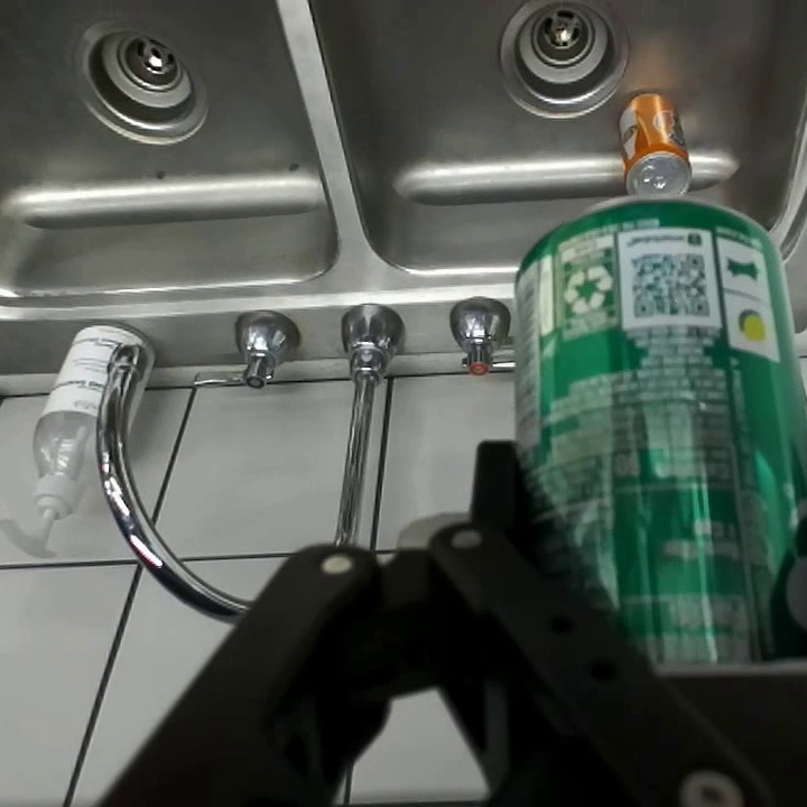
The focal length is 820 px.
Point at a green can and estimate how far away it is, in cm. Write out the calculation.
Pixel: (660, 401)
Opposite edges: (521, 457), (806, 416)
Span in pixels = √((806 - 521)² + (457 - 416)²) = 288 px
Physical span ≈ 5.1 cm
Depth = focal length · physical span / span in pixels = 820 · 5.1 / 288 = 14.5 cm
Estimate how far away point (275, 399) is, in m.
0.83
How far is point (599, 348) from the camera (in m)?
0.14
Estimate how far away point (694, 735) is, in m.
0.08
